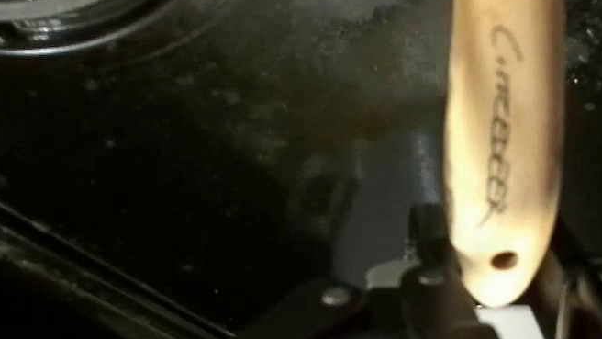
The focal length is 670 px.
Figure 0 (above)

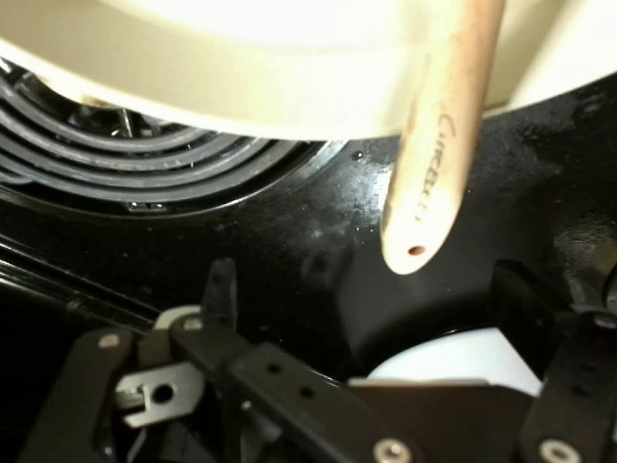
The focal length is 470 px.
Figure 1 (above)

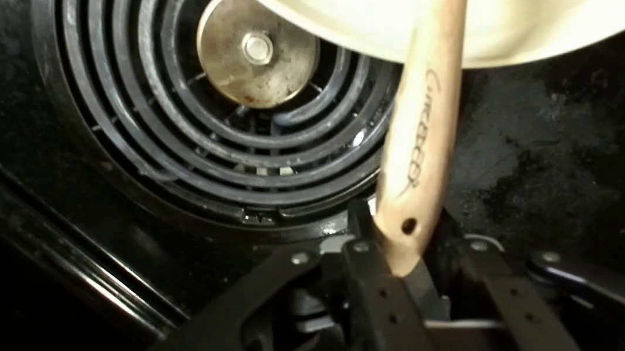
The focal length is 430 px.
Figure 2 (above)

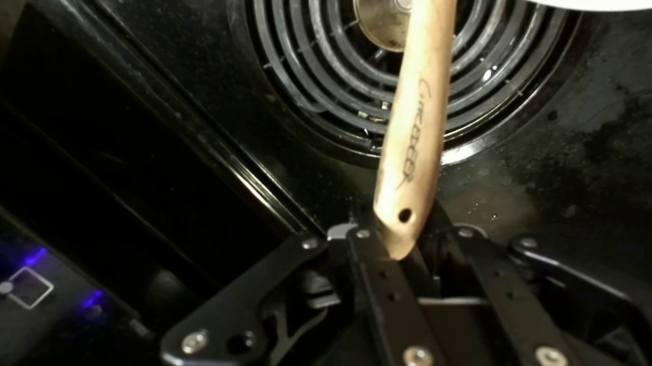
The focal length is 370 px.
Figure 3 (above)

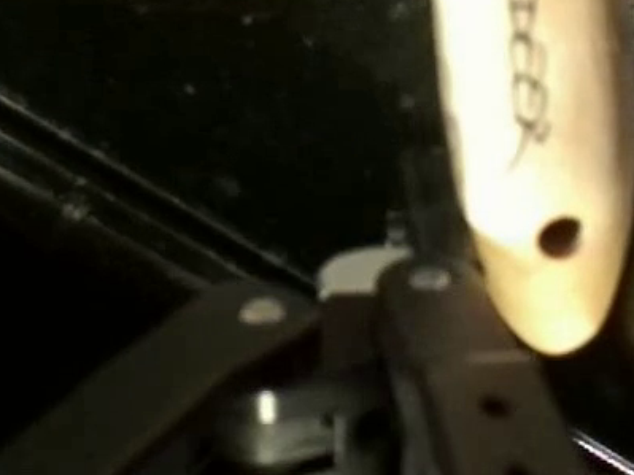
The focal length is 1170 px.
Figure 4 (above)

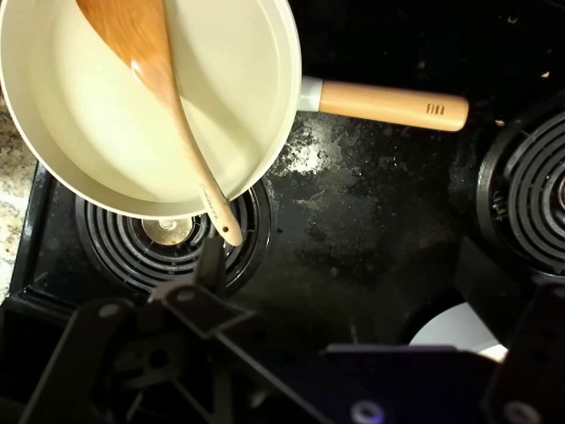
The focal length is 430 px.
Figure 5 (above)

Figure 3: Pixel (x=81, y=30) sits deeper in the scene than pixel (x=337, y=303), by 5 inches.
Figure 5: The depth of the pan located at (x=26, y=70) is 16 inches.
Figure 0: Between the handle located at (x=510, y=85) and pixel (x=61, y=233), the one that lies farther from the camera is pixel (x=61, y=233).
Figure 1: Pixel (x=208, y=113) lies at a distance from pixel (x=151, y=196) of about 4 inches.
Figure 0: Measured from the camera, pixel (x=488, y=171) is 5 inches away.
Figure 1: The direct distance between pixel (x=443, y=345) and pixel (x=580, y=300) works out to 5 inches.
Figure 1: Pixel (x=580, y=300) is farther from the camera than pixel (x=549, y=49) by 10 inches.
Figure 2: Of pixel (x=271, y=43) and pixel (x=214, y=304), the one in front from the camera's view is pixel (x=214, y=304).
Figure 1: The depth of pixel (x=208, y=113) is 5 inches.
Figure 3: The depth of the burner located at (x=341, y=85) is 10 inches.
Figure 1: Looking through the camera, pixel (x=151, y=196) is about 9 inches away.
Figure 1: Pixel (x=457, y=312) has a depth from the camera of 16 inches.
